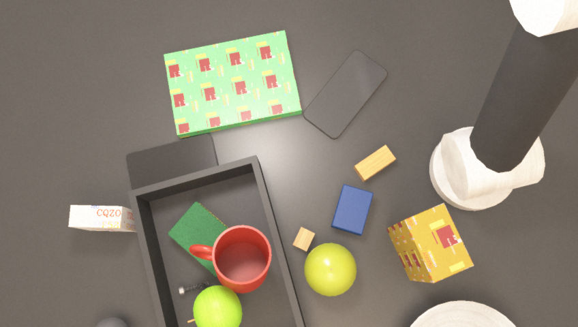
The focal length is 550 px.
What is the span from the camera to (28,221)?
89.5 cm

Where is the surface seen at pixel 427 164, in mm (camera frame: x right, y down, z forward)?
(225, 2, 892)

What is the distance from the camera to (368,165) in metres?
0.87

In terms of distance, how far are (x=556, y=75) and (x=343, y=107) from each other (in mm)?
407

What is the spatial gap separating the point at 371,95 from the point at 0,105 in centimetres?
62.7

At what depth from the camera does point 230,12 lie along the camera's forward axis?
3.125 feet

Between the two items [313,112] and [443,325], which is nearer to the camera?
[443,325]

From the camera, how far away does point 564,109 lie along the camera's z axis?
902mm

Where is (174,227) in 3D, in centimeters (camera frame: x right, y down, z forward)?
(-17.8, 10.0, 85.2)

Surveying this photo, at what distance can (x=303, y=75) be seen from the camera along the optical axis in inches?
36.48

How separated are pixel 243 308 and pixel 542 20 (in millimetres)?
598

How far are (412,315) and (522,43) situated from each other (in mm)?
473

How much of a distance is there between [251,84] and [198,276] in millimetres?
320

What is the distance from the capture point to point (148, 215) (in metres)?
0.86

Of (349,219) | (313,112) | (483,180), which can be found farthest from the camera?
(313,112)

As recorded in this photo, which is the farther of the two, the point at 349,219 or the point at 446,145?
the point at 349,219

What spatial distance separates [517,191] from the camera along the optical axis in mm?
879

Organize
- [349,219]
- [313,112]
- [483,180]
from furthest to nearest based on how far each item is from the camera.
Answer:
[313,112] > [349,219] > [483,180]

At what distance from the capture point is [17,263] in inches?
34.74

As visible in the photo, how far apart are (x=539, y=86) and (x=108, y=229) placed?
63.9 cm

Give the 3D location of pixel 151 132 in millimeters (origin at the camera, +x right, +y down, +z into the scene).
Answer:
(-229, -52, 916)

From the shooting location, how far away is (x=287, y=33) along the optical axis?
942 mm

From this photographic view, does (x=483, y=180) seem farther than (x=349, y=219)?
No
